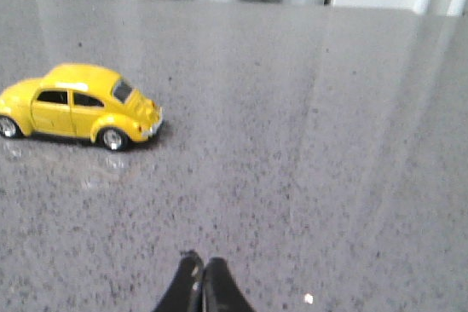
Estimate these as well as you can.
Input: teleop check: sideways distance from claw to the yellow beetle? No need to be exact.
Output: I'd say 7 cm to the left.
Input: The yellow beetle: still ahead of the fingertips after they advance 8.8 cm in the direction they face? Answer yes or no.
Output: Yes.
